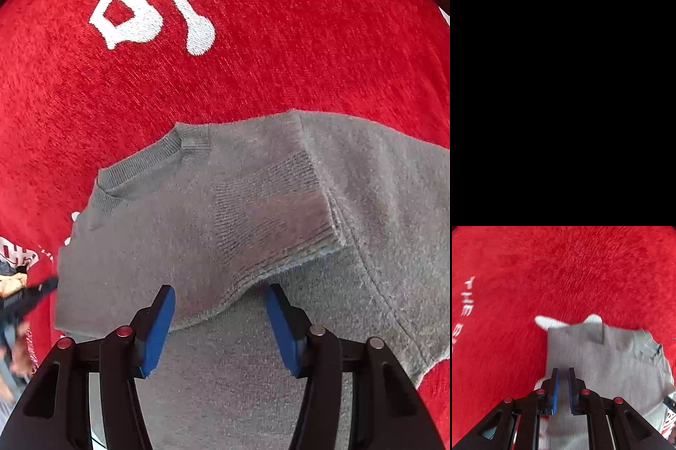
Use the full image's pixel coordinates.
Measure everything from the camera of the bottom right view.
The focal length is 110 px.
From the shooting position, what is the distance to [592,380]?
154 mm

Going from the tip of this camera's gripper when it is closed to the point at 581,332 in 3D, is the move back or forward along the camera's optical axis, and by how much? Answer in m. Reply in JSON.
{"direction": "forward", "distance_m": 0.058}

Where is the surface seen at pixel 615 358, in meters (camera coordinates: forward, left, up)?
(0.178, -0.096, -0.037)

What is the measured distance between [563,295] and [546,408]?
0.174 meters

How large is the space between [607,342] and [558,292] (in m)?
0.127

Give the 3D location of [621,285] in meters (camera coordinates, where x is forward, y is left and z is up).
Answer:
(0.158, -0.106, 0.100)

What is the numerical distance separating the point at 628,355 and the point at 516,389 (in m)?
0.220

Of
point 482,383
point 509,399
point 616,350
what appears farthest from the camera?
point 616,350

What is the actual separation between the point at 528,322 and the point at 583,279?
0.411 ft

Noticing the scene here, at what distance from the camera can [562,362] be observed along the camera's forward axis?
154 millimetres

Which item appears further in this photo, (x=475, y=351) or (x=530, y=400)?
(x=475, y=351)

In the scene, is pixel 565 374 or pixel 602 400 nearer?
pixel 602 400

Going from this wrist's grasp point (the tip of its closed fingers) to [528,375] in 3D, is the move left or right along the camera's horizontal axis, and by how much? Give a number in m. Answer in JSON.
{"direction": "left", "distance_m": 0.055}

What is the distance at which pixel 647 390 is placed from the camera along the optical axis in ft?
0.521

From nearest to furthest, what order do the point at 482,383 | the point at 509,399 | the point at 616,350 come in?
the point at 509,399, the point at 482,383, the point at 616,350

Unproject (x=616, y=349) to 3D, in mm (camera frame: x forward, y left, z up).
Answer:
(186, -101, -21)

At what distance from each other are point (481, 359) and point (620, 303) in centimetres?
28.1

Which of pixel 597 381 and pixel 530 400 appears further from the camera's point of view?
pixel 597 381

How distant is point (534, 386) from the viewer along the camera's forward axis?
0.149 meters

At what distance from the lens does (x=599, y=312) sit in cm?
19.0

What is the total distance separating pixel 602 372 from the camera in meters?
0.163

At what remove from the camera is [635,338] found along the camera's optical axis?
20.0 centimetres

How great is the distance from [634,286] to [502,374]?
28.8 centimetres

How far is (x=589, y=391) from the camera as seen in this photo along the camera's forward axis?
8.2 centimetres

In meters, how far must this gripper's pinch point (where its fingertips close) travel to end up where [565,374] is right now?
0.023

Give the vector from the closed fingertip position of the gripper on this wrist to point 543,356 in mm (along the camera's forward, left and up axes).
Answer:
(40, 32, 10)

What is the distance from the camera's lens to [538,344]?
0.570 ft
